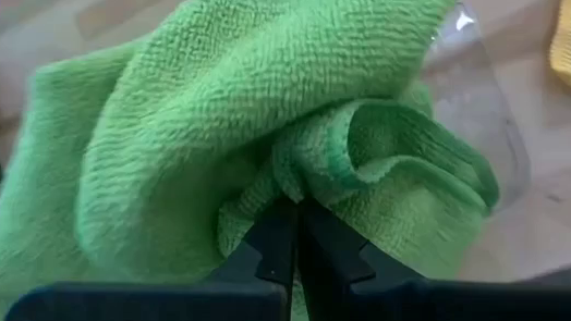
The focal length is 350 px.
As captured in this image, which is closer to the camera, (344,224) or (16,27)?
(344,224)

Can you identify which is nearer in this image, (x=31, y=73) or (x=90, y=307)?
(x=90, y=307)

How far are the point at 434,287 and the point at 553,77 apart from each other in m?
0.19

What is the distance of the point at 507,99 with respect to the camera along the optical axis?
183 millimetres

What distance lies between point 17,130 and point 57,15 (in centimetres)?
7.3

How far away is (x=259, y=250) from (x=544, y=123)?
180mm

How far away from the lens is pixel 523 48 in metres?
0.18

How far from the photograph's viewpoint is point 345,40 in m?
0.09

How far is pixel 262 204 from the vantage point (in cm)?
10.1

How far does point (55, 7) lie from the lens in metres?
0.19

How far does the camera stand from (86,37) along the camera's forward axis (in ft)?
0.63

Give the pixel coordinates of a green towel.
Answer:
(240, 118)

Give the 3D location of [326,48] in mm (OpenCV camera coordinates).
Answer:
(10, -27, 85)

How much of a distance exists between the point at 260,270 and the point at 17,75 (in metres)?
0.22

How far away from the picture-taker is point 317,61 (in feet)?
0.28

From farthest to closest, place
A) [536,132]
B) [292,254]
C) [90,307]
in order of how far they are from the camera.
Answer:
[536,132] > [292,254] > [90,307]

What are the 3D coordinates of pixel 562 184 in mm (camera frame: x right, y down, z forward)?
(142, 12, 188)

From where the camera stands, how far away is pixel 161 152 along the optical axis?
0.279ft
